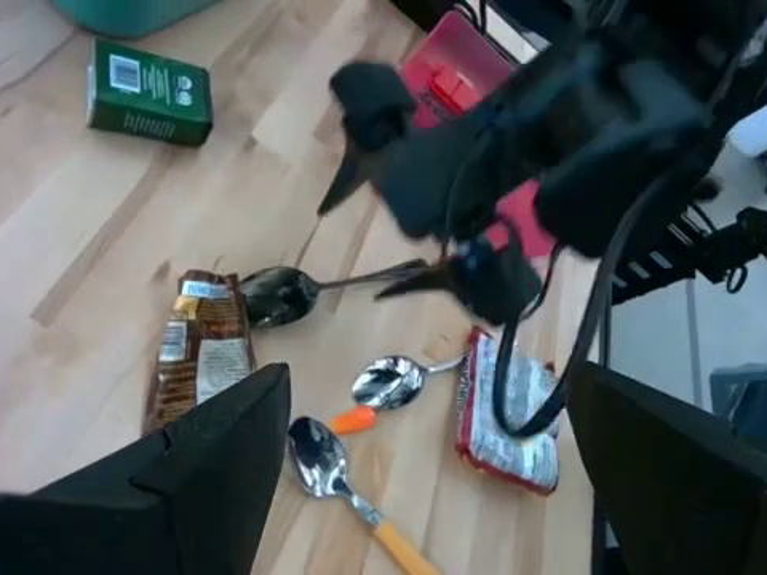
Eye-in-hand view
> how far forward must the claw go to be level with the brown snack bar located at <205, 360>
7.9 inches
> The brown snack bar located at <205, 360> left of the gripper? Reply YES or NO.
YES
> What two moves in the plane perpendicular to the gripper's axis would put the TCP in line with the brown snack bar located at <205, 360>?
5.0 inches to the left, 3.9 inches down
